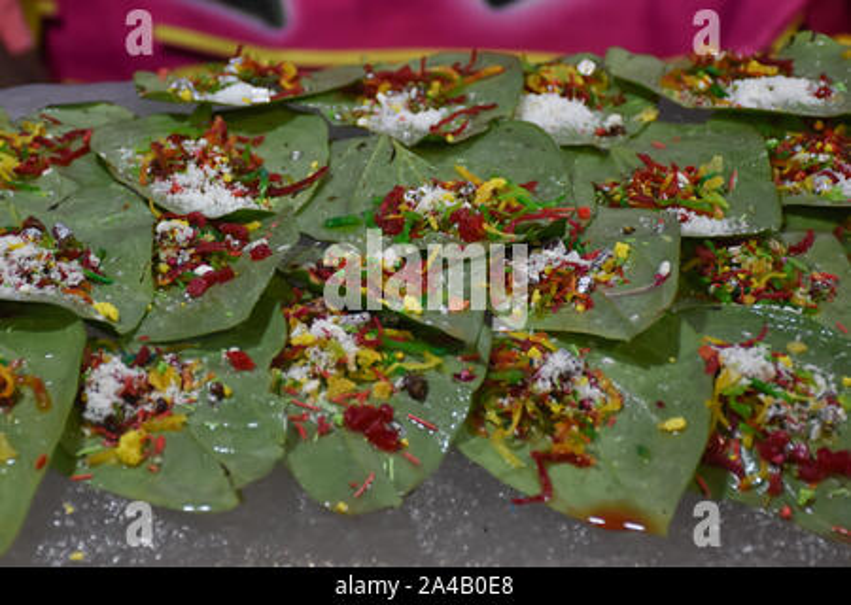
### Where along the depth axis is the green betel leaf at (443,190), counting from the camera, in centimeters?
Looks like 54.1 centimeters.

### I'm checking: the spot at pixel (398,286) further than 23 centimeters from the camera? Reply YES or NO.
YES.

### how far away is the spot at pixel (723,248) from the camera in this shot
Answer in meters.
It's 0.530 meters away.

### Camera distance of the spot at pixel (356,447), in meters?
I'd say 0.464 meters.

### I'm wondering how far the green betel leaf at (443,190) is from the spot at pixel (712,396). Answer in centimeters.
Straight line: 15.9 centimeters.

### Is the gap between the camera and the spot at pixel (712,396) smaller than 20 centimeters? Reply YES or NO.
NO.

